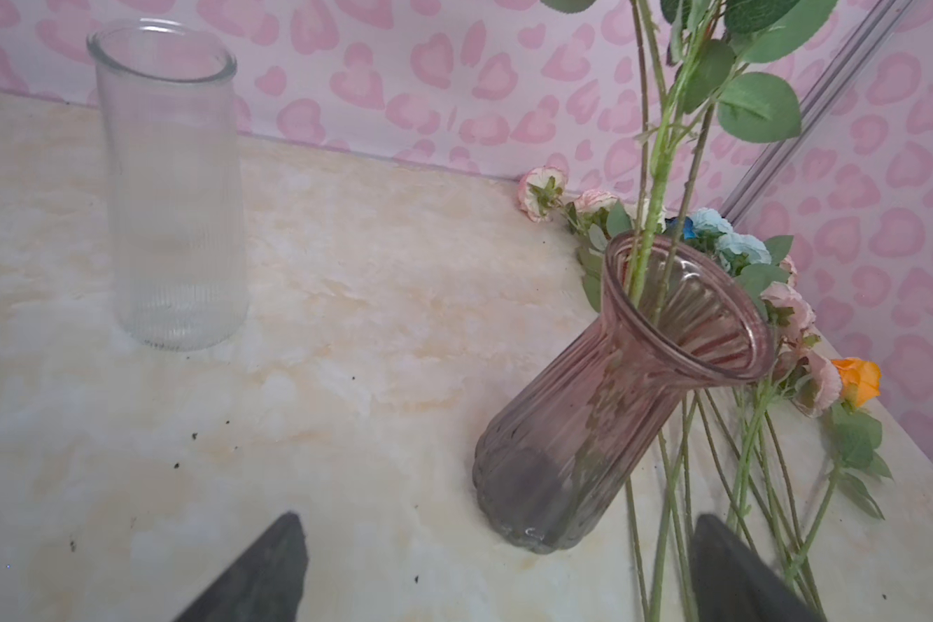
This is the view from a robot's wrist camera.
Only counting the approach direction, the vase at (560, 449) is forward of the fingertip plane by 0.153 m.
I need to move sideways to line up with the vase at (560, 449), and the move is 0.044 m to the right.
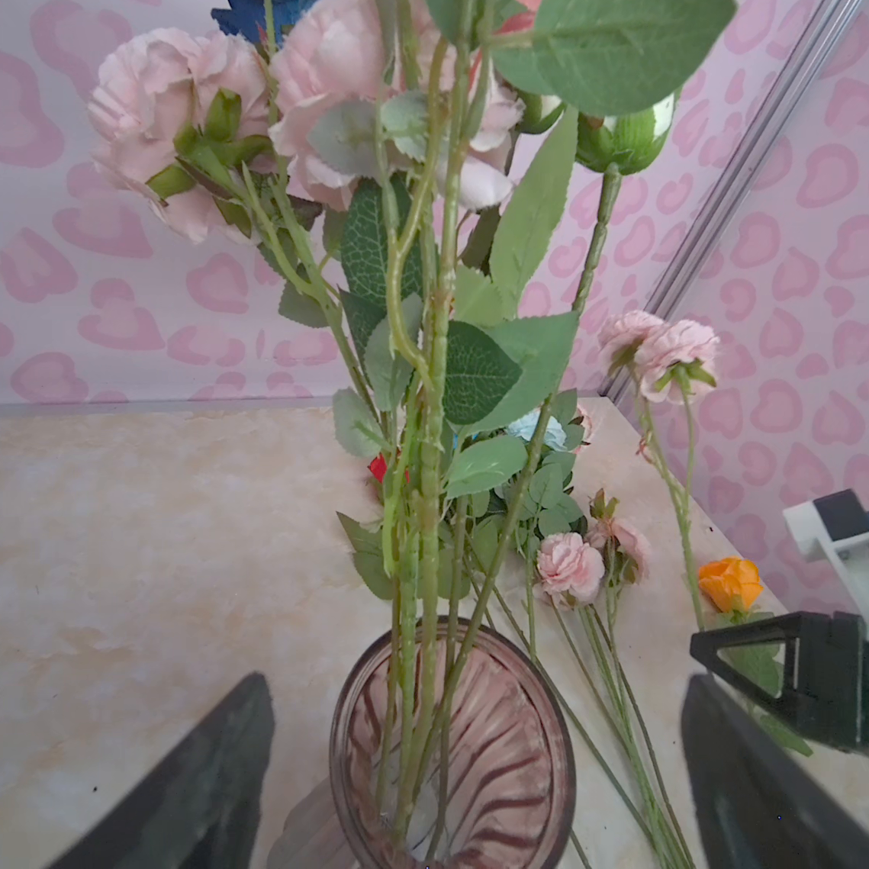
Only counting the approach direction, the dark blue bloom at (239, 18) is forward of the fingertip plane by 0.195 m.
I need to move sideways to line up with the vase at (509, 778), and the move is 0.017 m to the right.
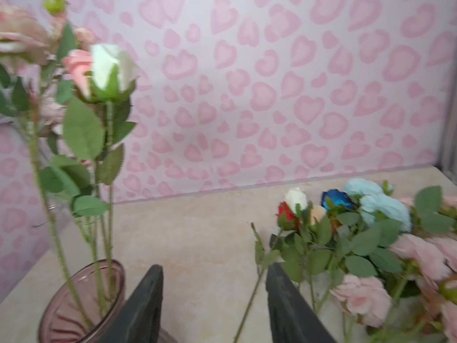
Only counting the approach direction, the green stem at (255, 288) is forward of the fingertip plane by 0.200 m.
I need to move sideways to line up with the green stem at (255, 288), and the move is 0.084 m to the right.
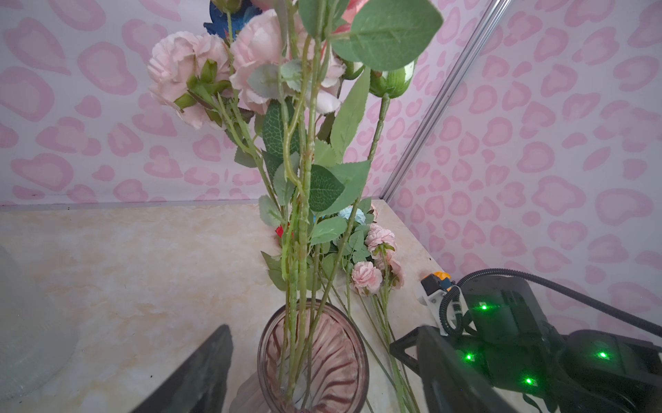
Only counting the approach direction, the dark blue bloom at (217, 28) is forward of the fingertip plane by 0.194 m.
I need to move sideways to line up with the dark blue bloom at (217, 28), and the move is 0.091 m to the left.
